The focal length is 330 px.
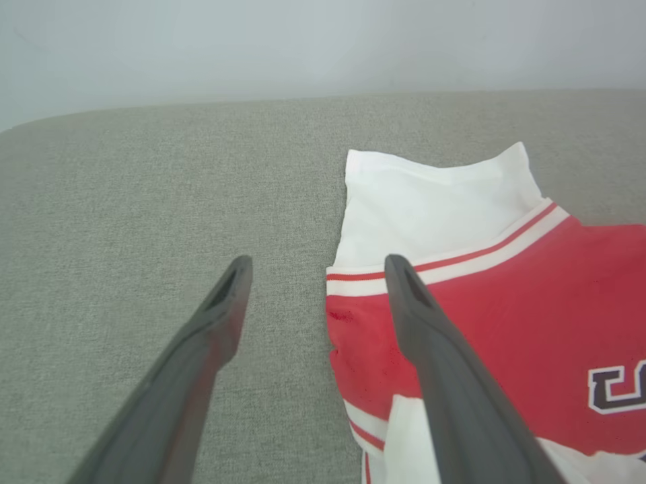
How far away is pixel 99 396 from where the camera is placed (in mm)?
163

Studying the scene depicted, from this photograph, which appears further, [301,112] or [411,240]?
[301,112]

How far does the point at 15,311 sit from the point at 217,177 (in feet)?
0.520

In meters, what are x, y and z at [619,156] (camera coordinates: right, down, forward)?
(0.252, -0.073, 0.275)

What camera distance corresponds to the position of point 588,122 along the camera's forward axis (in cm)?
30.9

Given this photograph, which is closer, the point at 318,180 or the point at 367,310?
the point at 367,310

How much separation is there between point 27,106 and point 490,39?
0.642m

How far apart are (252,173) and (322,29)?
26.8 cm

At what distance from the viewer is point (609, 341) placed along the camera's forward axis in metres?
0.179

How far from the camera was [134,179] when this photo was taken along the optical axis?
0.256 metres

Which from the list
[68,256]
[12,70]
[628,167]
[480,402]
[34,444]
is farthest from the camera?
[12,70]

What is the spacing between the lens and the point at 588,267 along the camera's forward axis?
20.2cm

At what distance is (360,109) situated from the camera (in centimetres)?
31.7

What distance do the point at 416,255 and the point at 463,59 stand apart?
39.1 cm

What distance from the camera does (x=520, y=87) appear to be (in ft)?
1.655

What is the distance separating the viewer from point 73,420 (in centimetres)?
15.6

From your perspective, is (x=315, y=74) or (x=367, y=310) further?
(x=315, y=74)

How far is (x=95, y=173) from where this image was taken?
262mm

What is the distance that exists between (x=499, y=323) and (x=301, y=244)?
0.417 ft

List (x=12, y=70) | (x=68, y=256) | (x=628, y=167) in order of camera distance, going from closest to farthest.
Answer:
(x=68, y=256), (x=628, y=167), (x=12, y=70)

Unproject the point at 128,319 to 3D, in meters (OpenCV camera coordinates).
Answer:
(-0.115, 0.046, 0.186)

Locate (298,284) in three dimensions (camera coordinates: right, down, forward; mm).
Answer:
(-15, 26, 198)

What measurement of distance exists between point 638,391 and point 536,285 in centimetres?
7.3
